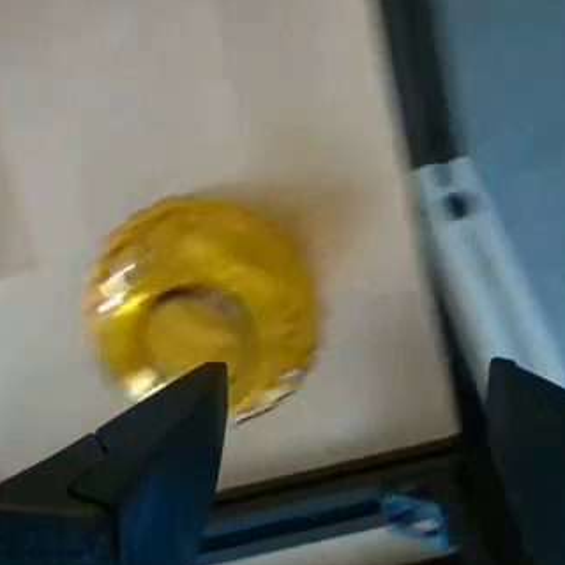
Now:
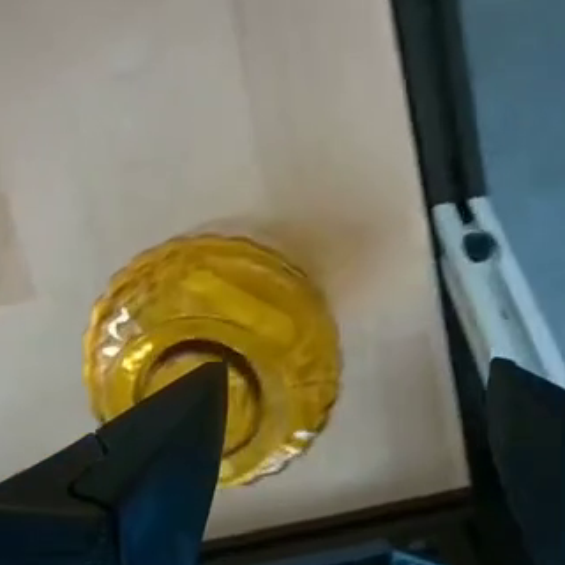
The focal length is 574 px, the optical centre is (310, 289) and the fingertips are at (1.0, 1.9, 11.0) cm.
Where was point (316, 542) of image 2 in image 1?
[310, 491]
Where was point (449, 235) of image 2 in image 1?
[428, 196]
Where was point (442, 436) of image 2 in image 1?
[431, 389]
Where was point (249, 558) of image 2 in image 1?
[245, 507]
